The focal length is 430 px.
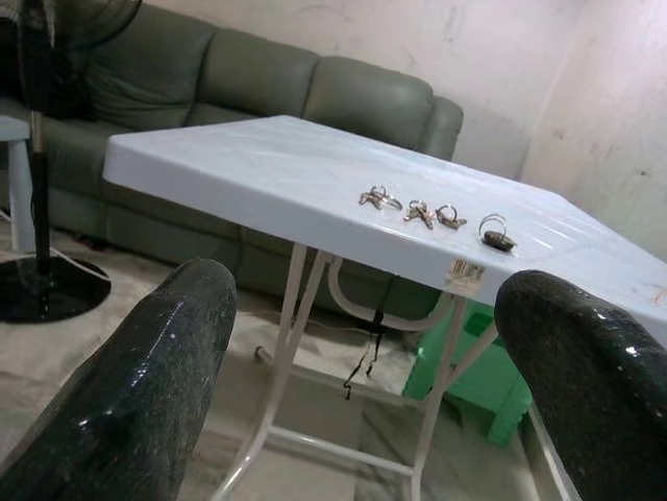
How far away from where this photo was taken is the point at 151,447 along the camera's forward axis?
2.37 inches

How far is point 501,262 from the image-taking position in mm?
436

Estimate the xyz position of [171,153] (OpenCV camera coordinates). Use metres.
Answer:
(-0.182, -0.107, 0.460)

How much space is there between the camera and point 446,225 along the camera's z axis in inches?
20.27

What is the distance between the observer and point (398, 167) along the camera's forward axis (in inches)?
32.14

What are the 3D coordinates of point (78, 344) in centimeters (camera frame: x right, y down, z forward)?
(-71.6, 25.4, 116.4)

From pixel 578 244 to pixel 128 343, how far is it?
668 mm

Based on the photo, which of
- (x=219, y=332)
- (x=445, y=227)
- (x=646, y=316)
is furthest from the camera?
(x=445, y=227)

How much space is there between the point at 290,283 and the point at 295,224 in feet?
1.306

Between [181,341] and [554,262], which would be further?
[554,262]

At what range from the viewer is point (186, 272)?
9.1 centimetres

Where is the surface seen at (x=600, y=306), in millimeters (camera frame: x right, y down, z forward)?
(48, 10, 77)

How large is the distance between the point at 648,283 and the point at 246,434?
2.946 ft

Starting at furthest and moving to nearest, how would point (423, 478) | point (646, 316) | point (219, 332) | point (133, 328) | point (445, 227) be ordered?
point (423, 478) → point (445, 227) → point (646, 316) → point (219, 332) → point (133, 328)

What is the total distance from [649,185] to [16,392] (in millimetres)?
1648

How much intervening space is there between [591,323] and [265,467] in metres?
1.034

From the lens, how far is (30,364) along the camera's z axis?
3.483 feet

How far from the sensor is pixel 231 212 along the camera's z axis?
0.444 meters

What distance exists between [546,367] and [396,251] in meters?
0.351

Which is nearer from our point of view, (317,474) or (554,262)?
(554,262)

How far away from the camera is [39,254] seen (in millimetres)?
1268

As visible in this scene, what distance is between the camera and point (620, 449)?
64 mm
